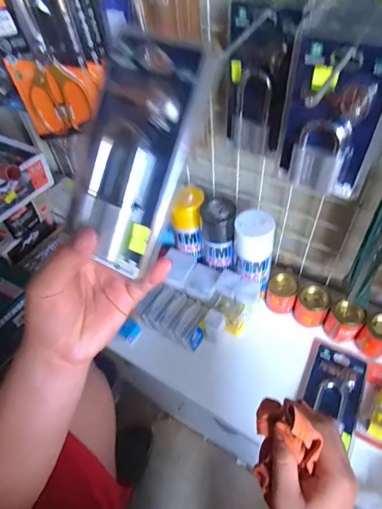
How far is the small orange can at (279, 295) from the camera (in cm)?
62.9
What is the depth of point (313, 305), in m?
0.585
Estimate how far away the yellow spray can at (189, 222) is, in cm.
62.3
